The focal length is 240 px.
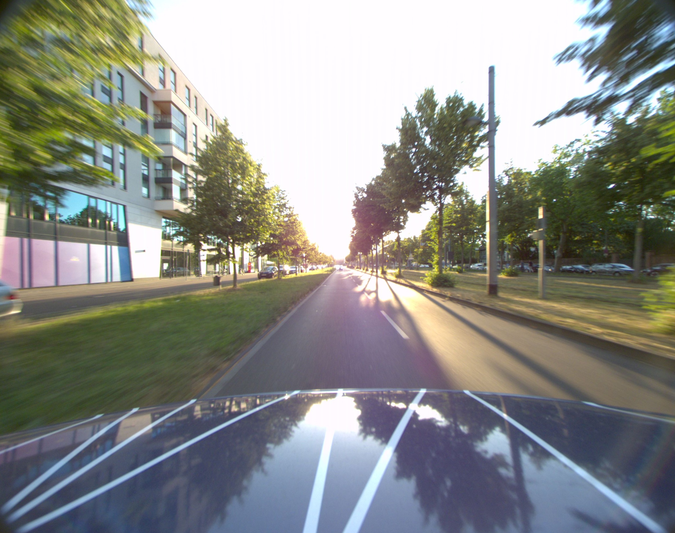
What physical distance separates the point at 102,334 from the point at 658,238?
66242mm

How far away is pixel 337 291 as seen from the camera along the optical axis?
1552cm

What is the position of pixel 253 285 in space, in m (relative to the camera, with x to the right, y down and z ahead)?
(-6.03, 1.39, 17.56)

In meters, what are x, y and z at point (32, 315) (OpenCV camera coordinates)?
(-10.43, 1.68, 8.54)

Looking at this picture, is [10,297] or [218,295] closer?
[10,297]

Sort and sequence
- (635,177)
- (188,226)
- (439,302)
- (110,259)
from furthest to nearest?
(110,259)
(635,177)
(188,226)
(439,302)

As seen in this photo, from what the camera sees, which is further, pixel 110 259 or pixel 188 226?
pixel 110 259

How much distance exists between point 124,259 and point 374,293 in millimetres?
22830

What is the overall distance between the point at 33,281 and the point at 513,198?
117 ft

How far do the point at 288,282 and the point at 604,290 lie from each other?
2030cm

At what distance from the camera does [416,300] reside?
34.0 feet

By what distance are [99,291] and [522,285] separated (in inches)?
1050

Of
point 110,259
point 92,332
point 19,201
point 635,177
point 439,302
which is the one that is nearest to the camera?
point 19,201

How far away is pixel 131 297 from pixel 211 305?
763cm

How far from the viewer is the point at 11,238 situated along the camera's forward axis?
1464 cm

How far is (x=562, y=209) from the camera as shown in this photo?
3168cm

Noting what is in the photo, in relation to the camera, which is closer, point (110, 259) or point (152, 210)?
point (110, 259)

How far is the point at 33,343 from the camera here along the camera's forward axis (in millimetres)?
4689

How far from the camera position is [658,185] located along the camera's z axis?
11467 mm

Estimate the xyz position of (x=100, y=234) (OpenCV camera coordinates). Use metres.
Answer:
(-19.06, -2.59, 20.00)

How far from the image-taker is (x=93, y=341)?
16.4ft

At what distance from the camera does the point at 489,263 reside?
358 inches

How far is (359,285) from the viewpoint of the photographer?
18.9 m
